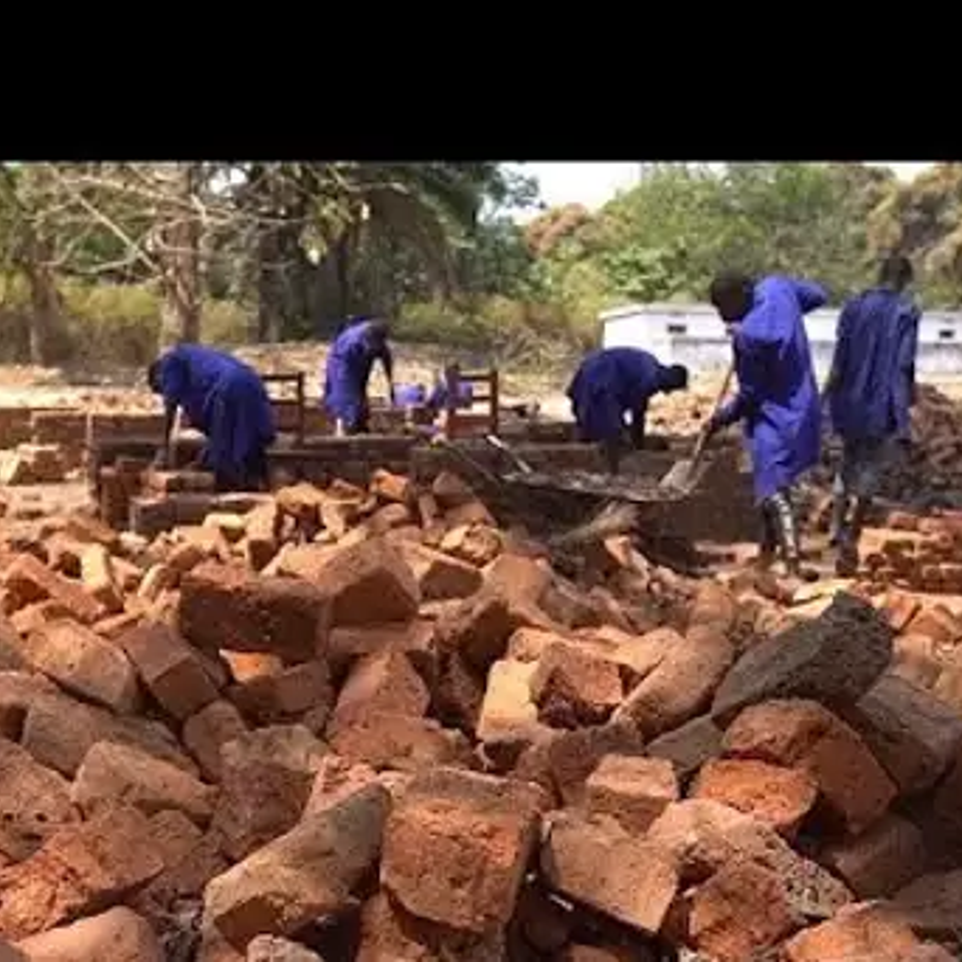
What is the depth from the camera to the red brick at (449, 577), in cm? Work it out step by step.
Edge pixels: (412, 573), (481, 573)
True size across the view ≈ 20.6 cm
Apparent size = 481 - 412 = 69 px
Focal length ≈ 1350 px
Depth = focal length * true size / apparent size = 1350 * 20.6 / 69 = 403.0 cm
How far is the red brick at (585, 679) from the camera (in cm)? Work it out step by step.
Edge pixels: (535, 686), (625, 686)
True size across the view ≈ 20.4 cm
Apparent size = 625 - 535 = 90 px
Depth = focal length * true size / apparent size = 1350 * 20.4 / 90 = 306.0 cm
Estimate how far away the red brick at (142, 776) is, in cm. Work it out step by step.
Edge pixels: (73, 777), (213, 791)
True size across the view ≈ 27.3 cm
Apparent size = sqrt((213 - 73)^2 + (791 - 777)^2) = 141 px
Depth = focal length * true size / apparent size = 1350 * 27.3 / 141 = 261.4 cm
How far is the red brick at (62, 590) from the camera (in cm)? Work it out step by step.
Edge pixels: (7, 567), (99, 619)
True size across the view ≈ 31.5 cm
Apparent size = sqrt((99 - 7)^2 + (619 - 567)^2) = 106 px
Depth = focal length * true size / apparent size = 1350 * 31.5 / 106 = 401.2 cm
